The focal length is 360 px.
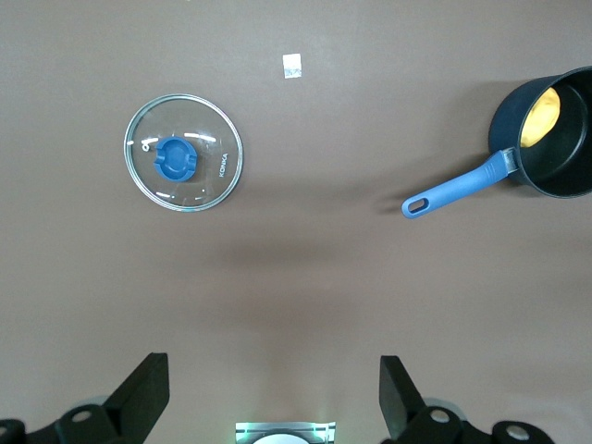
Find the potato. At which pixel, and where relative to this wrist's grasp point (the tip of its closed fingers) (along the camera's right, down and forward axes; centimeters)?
(541, 121), offset (35.2, -20.9, 33.6)

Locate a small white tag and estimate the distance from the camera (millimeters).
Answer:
[292,66], 504 millimeters

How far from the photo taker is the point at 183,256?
22.81 inches

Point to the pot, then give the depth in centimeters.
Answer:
(548, 139), 54.1 centimeters

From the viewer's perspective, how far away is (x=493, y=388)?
68.8cm

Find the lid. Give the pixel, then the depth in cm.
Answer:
(183,165), 49.3 cm

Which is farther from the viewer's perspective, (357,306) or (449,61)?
(357,306)

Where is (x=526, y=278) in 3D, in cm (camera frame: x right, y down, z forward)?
(39.8, 9.2, 62.2)

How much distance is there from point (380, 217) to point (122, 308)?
456mm

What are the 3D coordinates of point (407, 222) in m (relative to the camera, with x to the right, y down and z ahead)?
(0.176, -0.006, 0.581)

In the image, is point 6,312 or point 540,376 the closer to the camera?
point 6,312

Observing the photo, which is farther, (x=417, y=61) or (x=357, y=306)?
(x=357, y=306)

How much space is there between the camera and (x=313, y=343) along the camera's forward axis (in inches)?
25.15

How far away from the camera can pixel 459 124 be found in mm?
539

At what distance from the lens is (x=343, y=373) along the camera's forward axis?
0.661 meters

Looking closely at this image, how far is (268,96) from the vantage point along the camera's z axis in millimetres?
514

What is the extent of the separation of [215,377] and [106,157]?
41.9 cm

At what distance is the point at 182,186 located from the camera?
544 mm

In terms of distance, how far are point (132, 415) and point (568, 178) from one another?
0.640 meters

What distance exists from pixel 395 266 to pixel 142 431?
52.4cm

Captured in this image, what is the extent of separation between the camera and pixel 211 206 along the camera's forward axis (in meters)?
0.558
